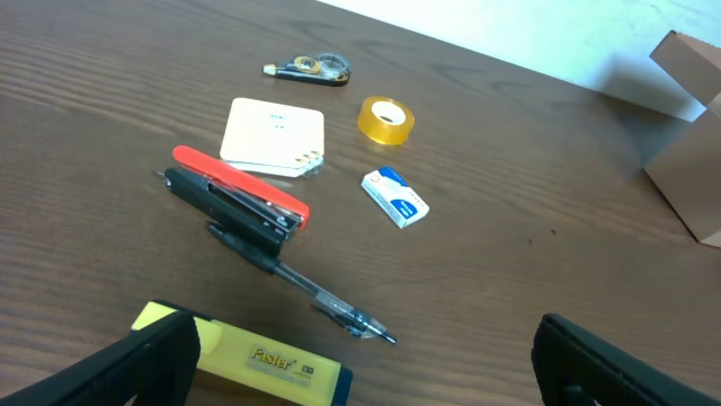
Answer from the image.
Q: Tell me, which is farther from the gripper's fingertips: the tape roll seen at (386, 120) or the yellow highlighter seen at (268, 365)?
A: The tape roll
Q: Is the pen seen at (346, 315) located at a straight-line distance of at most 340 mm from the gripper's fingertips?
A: Yep
